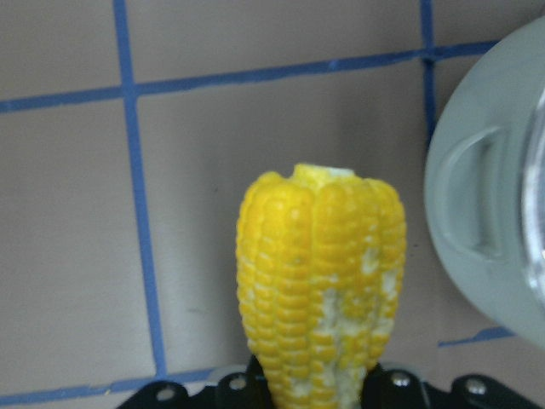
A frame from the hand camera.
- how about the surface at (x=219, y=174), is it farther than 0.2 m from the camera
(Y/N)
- Y.
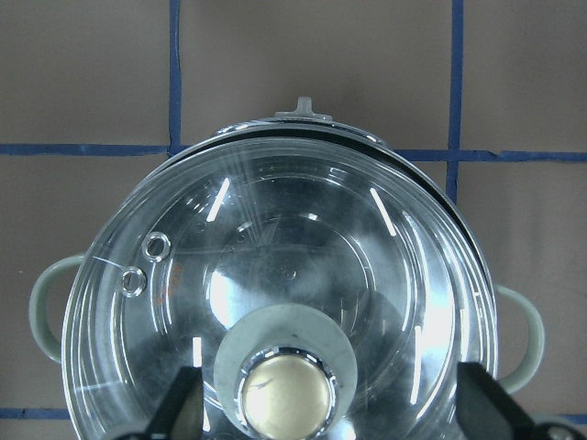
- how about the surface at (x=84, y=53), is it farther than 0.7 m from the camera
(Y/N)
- N.
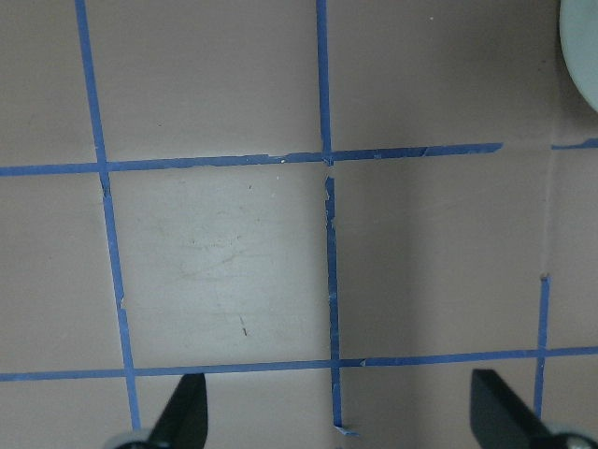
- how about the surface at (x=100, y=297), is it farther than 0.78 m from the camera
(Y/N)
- N.
